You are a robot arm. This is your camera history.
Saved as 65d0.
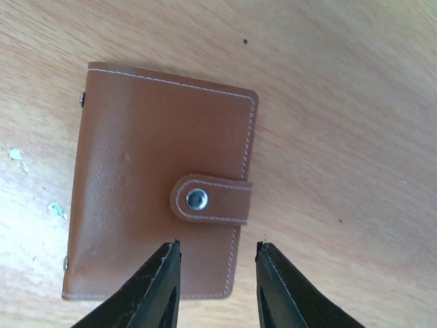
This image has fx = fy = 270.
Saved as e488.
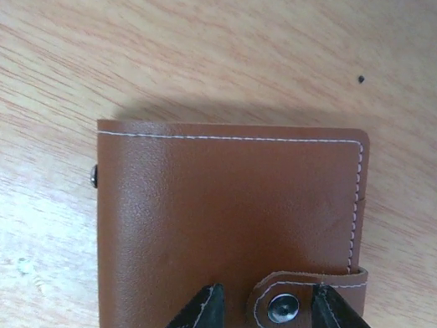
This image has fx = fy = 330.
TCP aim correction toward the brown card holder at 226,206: Left by 1 cm, up by 3 cm.
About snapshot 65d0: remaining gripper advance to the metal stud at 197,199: 3 cm.
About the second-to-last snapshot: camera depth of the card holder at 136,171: 12 cm.
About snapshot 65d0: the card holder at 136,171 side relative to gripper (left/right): Left.
